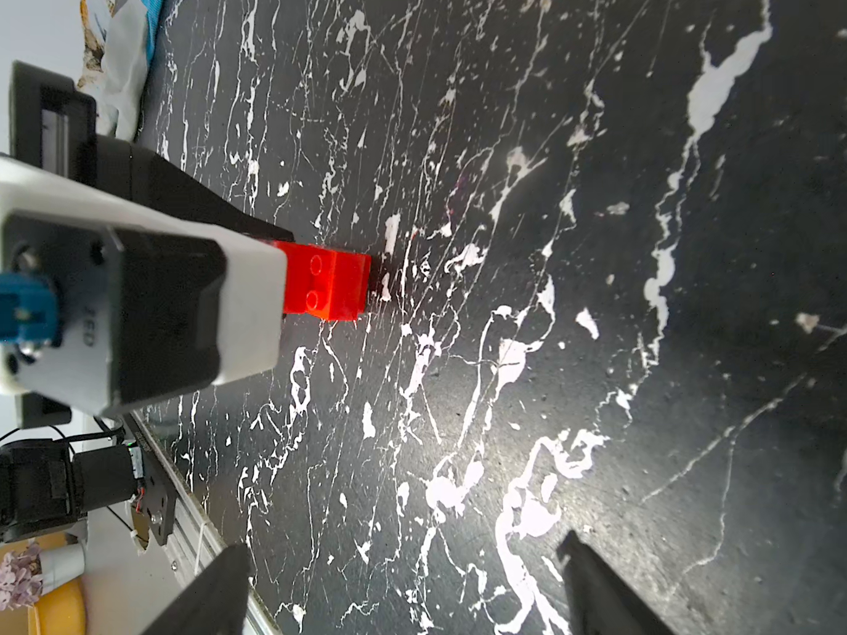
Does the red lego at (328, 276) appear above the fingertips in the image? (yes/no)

yes

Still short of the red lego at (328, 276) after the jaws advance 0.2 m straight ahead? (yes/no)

no

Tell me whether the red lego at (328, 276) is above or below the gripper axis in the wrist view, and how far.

0.021 m up

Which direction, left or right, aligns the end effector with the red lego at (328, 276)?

left

